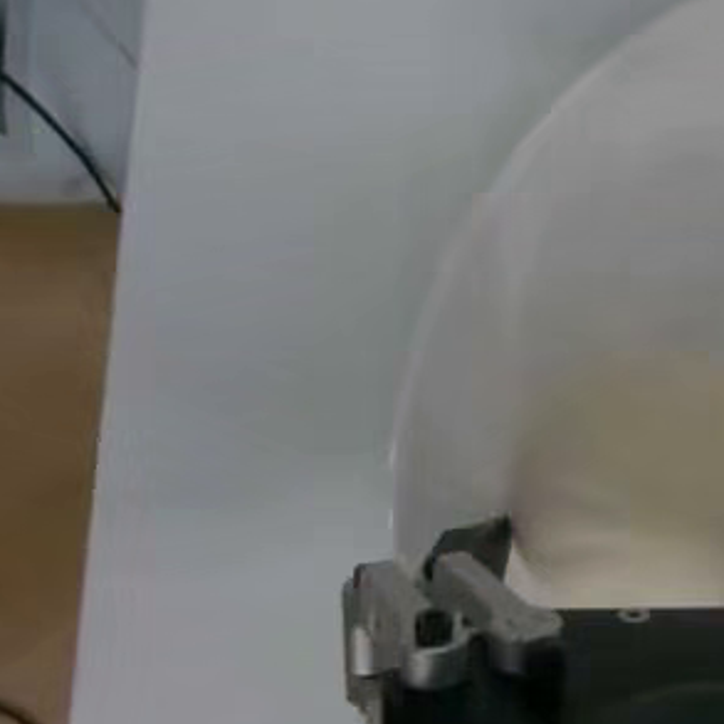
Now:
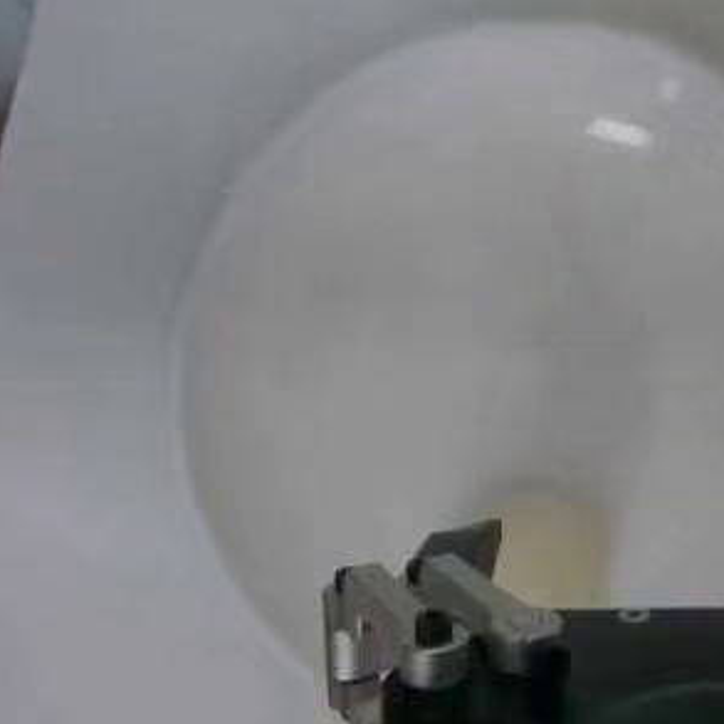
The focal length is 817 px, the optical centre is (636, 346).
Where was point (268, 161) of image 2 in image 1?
[482, 227]
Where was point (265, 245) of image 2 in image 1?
[488, 351]
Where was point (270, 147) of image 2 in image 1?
[483, 204]
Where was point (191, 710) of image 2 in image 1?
out of view
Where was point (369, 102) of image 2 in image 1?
[618, 118]
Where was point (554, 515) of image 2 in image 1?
out of view
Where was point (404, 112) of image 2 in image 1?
[666, 126]
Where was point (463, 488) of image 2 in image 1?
out of view
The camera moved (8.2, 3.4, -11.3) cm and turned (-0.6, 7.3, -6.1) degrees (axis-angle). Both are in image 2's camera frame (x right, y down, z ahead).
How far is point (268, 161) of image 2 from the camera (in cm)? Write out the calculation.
Same point in image 1: (482, 227)
Lens distortion: small
Without the rotation = (482, 227) rotated by (0.6, -7.3, 6.1) degrees = (385, 192)
Parallax in x = 385 − 268 = 117 px
Pixels from centre = 385 − 636 = -251 px
Depth = (focal length × move right − pixels from centre × move ahead) / parallax = (817 × 8.2 − (-251) × (-11.3)) / 117 = (6699.4 − 2836.3) / 117 = 3863.1 / 117 = 33.0 cm
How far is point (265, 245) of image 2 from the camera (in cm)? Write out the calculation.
Same point in image 1: (488, 351)
Lens distortion: small
Without the rotation = (488, 351) rotated by (0.6, -7.3, 6.1) degrees = (378, 321)
Parallax in x = 378 − 265 = 113 px
Pixels from centre = 378 − 636 = -258 px
Depth = (focal length × move right − pixels from centre × move ahead) / parallax = (817 × 8.2 − (-258) × (-11.3)) / 113 = (6699.4 − 2915.4) / 113 = 3784 / 113 = 33.5 cm
